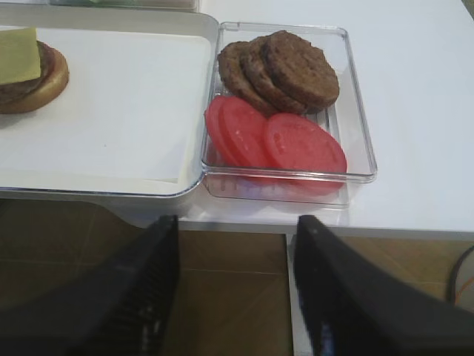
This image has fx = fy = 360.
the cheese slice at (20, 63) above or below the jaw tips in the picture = Above.
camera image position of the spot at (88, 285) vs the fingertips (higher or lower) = Lower.
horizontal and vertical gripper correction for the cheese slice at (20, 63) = 20.0 cm to the left; 3.3 cm up.
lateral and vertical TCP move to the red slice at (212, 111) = 1.9 cm to the left; 0.3 cm up.
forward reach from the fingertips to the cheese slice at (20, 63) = 24.6 cm.
